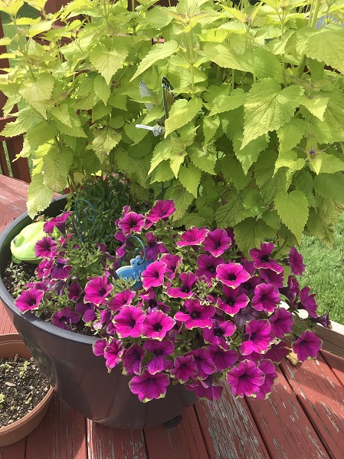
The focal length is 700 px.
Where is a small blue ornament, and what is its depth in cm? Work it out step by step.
Position in the image: (134, 271)
Endpoints: (126, 279), (151, 259)
Apparent size = sqrt((151 - 126)^2 + (279 - 259)^2) = 32 px
True size: about 5.3 cm
Depth = focal length * true size / apparent size = 700 * 5.3 / 32 = 115.9 cm
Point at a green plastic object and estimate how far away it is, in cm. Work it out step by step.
Position in the image: (27, 243)
Endpoints: (18, 262), (38, 222)
Apparent size = sqrt((38 - 18)^2 + (262 - 222)^2) = 45 px
True size: about 8.6 cm
Depth = focal length * true size / apparent size = 700 * 8.6 / 45 = 133.8 cm
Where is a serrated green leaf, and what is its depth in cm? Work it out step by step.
Position in the image: (268, 108)
Endpoints: (241, 147), (293, 85)
Apparent size = sqrt((293 - 241)^2 + (147 - 85)^2) = 81 px
True size: about 12.1 cm
Depth = focal length * true size / apparent size = 700 * 12.1 / 81 = 104.6 cm
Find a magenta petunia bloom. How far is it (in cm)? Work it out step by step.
Position in the image: (149, 385)
Endpoints: (130, 388), (168, 383)
Apparent size = sqrt((168 - 130)^2 + (388 - 383)^2) = 38 px
True size: about 5.7 cm
Depth = focal length * true size / apparent size = 700 * 5.7 / 38 = 105.0 cm
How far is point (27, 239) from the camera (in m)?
1.332
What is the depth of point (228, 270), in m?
1.083
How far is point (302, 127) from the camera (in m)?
1.075
